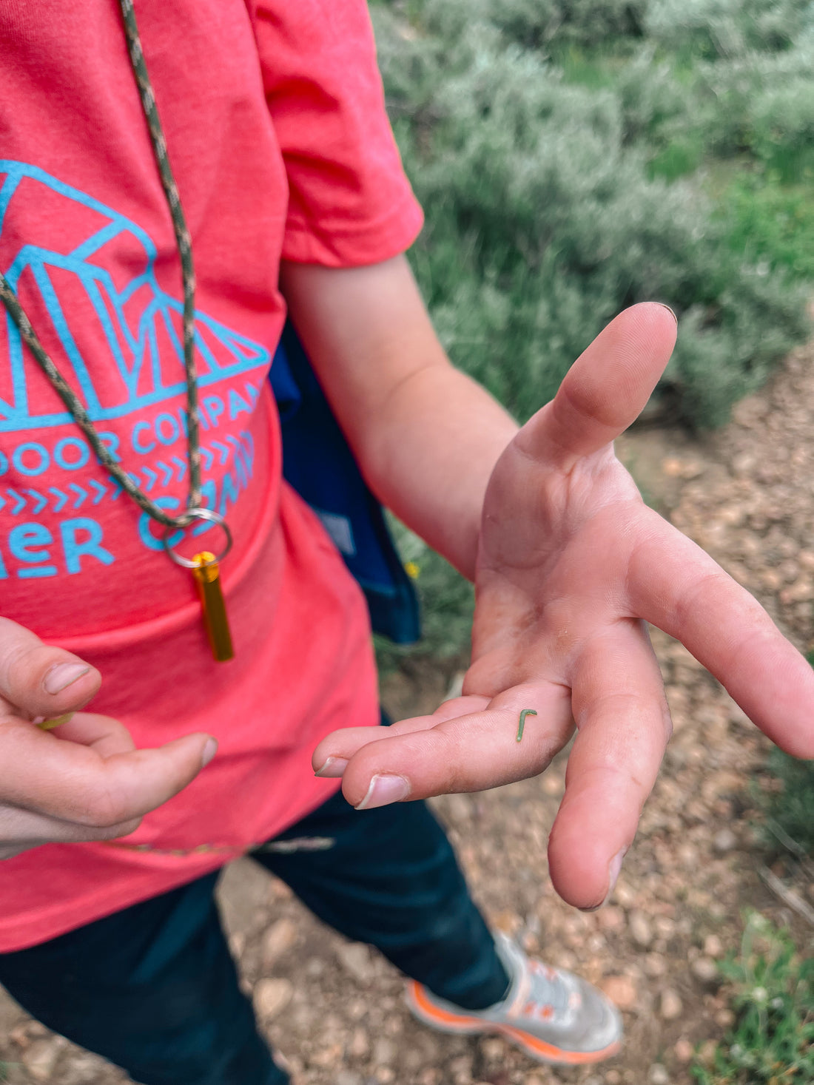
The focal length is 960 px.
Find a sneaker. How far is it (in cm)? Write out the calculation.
Position in the image: (533, 1012)
Opposite edges: (407, 991), (620, 1027)
Size in the image = √((620 − 407)² + (1027 − 991)²) = 216 px
Physical size ≈ 18.5 cm
Depth = focal length × physical size ÷ size in the image = 960 × 18.5 ÷ 216 = 82.2 cm
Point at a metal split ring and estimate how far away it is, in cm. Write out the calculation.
Position in the image: (197, 517)
Opposite edges: (166, 550), (226, 523)
Size in the image = √((226 − 166)² + (550 − 523)²) = 66 px
Physical size ≈ 3.3 cm
Depth = focal length × physical size ÷ size in the image = 960 × 3.3 ÷ 66 = 48.0 cm
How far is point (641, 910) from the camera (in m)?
0.919
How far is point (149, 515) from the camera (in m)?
0.472
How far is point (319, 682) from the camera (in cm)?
57.1
